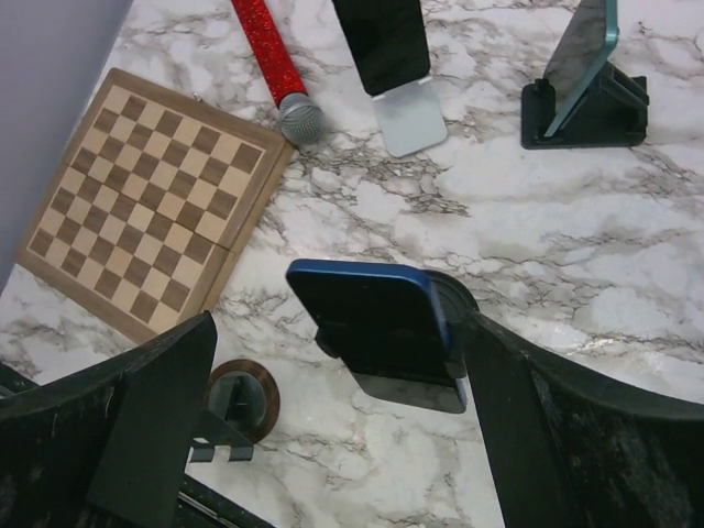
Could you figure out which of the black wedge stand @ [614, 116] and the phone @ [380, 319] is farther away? The black wedge stand.
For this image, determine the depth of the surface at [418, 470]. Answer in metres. 0.423 m.
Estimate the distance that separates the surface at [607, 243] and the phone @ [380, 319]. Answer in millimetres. 316 mm.
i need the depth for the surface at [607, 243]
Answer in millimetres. 414 mm.
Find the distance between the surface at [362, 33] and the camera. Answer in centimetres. 38.8 cm.
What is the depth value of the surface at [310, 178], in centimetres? 50.1 cm.
